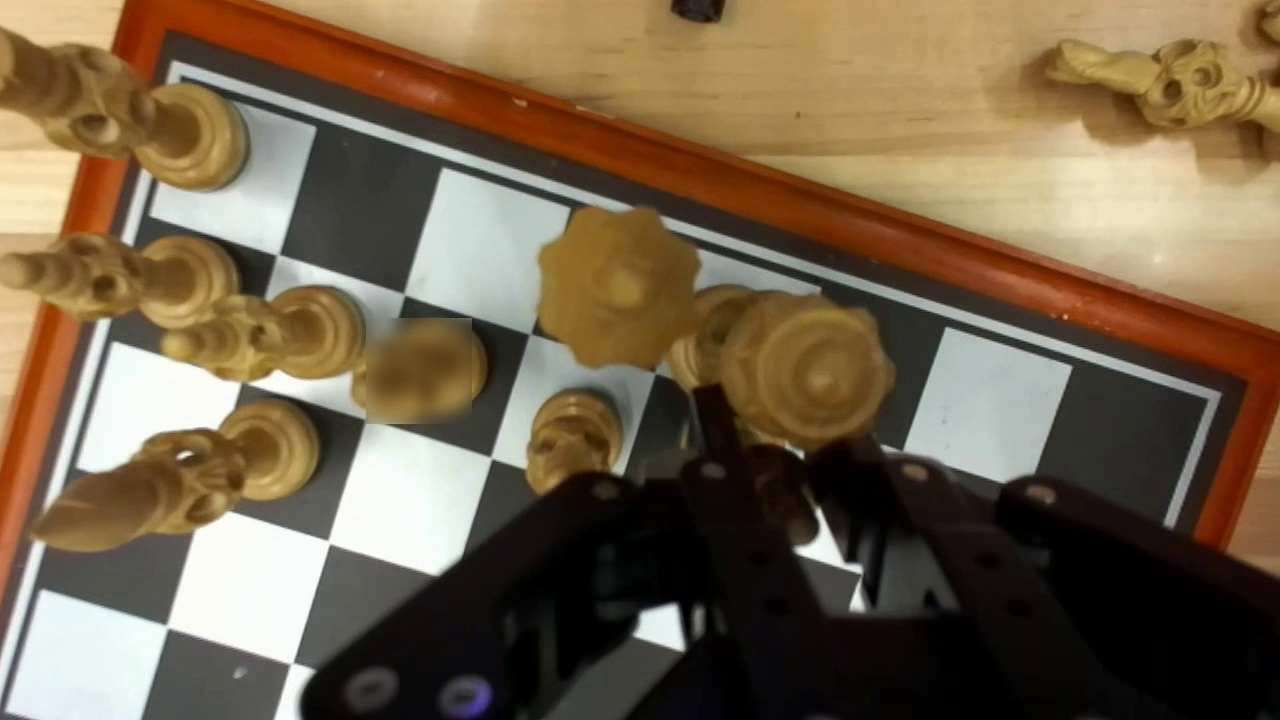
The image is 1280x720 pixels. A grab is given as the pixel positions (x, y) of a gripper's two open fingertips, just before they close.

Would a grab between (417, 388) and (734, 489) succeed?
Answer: No

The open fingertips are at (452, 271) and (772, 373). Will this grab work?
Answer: Yes

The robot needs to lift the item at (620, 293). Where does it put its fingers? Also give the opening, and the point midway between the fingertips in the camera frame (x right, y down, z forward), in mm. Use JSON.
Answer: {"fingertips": [[517, 392], [715, 203]], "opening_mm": 47, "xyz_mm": [-4, -11, 126]}

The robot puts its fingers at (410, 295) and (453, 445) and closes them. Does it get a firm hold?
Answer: Yes

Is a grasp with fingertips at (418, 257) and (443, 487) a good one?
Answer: Yes

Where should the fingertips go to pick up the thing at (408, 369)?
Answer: [[414, 296], [425, 451]]

